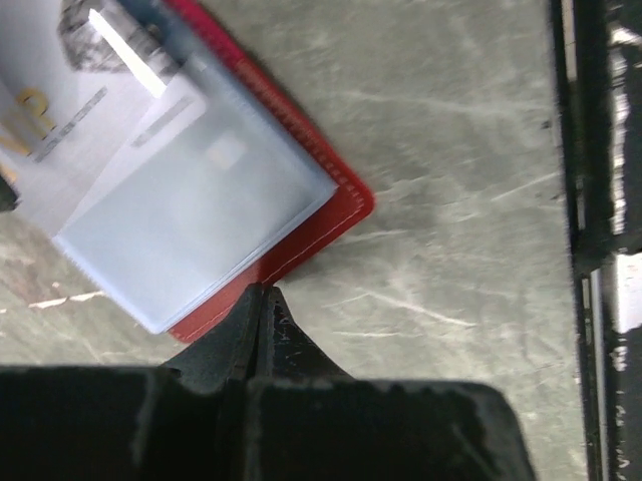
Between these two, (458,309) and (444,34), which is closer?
(444,34)

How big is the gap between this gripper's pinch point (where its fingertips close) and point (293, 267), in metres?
0.01

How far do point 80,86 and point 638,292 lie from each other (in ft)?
0.56

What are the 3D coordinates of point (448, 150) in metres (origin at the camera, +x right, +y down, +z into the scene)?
(0.035, -0.025, 0.123)

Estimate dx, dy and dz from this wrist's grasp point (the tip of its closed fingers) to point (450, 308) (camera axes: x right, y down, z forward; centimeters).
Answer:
(6.3, 0.5, 0.2)

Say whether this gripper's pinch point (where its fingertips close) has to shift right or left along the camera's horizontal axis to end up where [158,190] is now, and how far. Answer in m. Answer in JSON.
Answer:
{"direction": "left", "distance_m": 0.031}

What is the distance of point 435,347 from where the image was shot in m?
0.16

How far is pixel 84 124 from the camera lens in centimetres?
12.1

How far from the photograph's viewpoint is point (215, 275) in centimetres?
14.4

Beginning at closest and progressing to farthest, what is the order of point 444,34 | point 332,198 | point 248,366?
1. point 248,366
2. point 444,34
3. point 332,198

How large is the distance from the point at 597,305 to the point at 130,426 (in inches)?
5.82

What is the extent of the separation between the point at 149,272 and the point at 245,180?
51 millimetres

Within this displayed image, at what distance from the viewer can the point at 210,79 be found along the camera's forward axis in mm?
113

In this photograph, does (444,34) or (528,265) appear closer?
(444,34)

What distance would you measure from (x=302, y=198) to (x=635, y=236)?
0.09 metres

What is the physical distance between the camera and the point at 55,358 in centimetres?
20.8

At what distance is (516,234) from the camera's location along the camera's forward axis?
0.13 m

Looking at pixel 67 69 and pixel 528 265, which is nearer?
pixel 67 69

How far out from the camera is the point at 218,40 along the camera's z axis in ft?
0.37

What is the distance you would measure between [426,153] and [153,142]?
0.257ft

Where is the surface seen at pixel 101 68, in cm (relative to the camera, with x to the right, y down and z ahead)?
(-6.0, -4.7, 11.2)

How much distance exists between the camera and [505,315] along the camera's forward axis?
0.15 m

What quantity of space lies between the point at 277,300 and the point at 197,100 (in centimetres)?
6.0

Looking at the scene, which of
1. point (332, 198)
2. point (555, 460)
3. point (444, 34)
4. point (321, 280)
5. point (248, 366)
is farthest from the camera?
point (555, 460)

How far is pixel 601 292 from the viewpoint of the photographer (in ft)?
0.45

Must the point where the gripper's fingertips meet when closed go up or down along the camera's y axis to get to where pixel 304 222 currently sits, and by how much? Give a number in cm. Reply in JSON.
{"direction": "up", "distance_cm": 2.4}

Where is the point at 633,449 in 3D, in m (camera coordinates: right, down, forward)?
(0.114, 0.077, 0.167)
